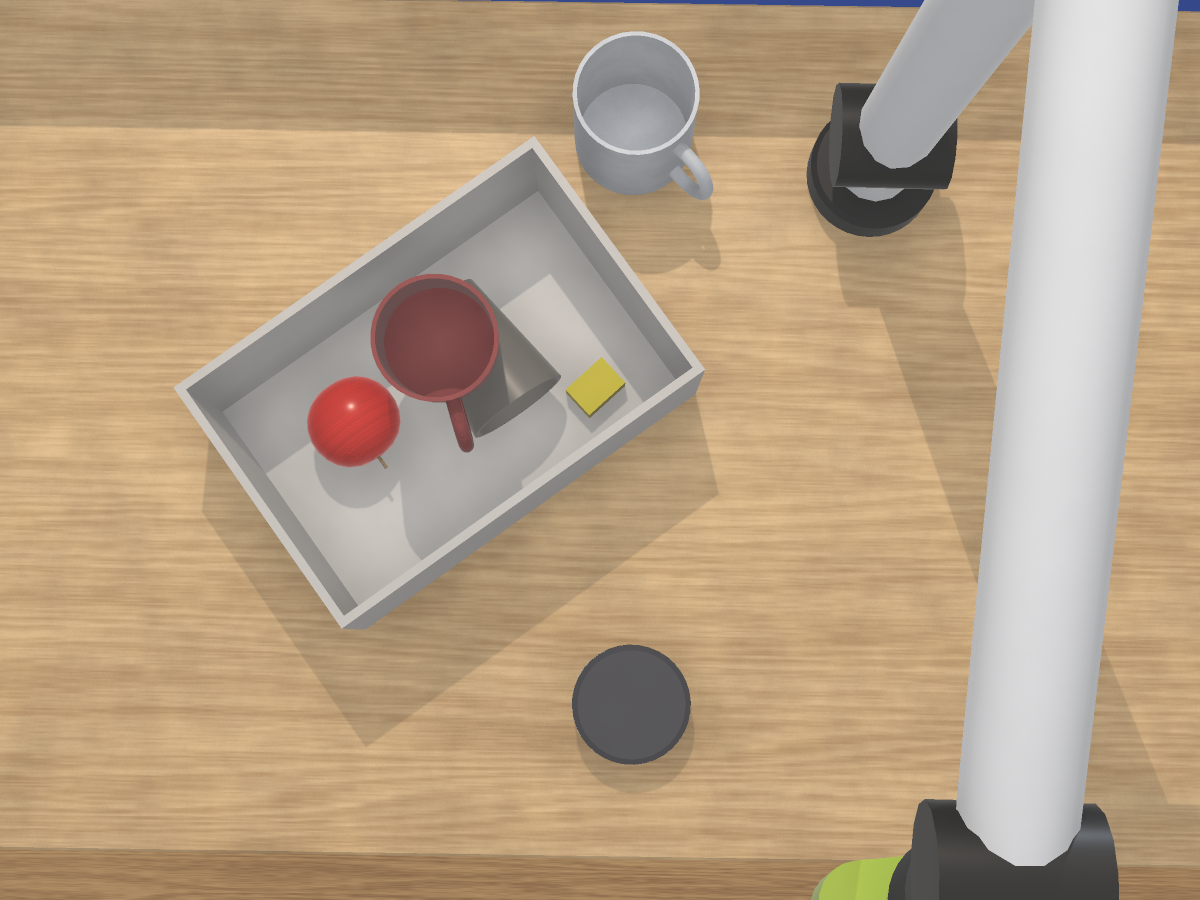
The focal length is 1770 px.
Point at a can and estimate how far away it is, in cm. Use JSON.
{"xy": [631, 704], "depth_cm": 126.2}
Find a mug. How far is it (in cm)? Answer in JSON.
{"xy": [436, 343], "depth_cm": 124.0}
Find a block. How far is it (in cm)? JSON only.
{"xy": [595, 387], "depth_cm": 130.0}
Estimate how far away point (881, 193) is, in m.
1.278
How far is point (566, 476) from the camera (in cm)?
124.6
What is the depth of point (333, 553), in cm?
130.5
